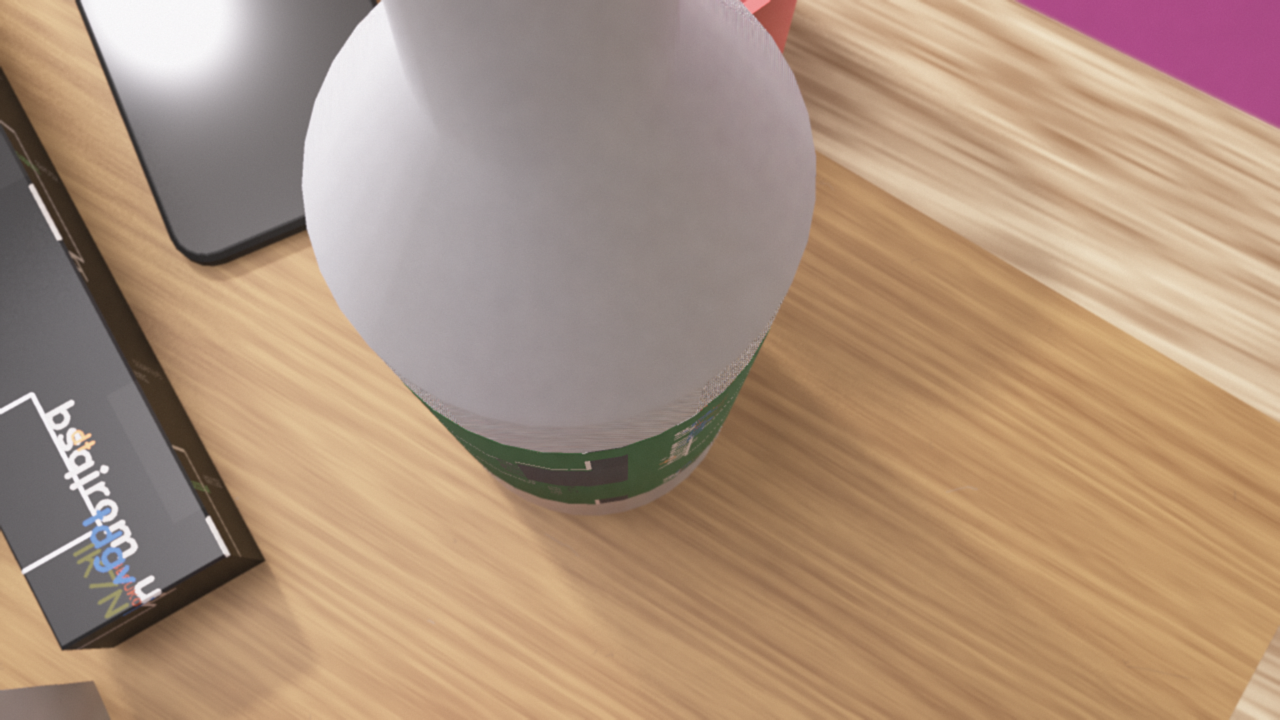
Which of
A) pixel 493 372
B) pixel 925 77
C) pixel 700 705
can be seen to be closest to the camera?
pixel 493 372

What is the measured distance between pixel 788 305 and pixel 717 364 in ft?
0.644

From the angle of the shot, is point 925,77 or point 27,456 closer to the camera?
point 27,456

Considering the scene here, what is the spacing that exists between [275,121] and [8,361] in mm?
95

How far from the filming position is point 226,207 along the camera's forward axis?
40.2 cm

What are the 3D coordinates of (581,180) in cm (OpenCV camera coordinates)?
(-0.7, -2.0, 16.9)

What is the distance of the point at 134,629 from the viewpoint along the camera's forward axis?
1.248ft

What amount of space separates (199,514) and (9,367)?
6.0cm

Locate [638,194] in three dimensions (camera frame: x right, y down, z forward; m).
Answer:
(0.000, -0.020, 0.175)

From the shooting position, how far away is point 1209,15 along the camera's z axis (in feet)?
4.236

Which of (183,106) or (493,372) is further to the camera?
(183,106)

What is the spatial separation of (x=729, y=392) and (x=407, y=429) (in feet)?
0.512

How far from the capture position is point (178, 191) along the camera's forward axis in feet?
1.320

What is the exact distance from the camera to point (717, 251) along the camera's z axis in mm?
195

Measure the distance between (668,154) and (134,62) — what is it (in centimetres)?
28.0

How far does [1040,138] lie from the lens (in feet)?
1.364

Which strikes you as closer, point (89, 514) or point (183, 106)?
point (89, 514)

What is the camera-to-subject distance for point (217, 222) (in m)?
0.401

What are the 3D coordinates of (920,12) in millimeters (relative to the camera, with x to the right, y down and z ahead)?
(80, -99, 422)

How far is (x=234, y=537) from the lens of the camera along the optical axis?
37.2cm

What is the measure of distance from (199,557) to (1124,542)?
0.781 feet

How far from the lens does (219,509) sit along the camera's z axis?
1.225 feet

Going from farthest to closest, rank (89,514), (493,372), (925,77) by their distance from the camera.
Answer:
1. (925,77)
2. (89,514)
3. (493,372)
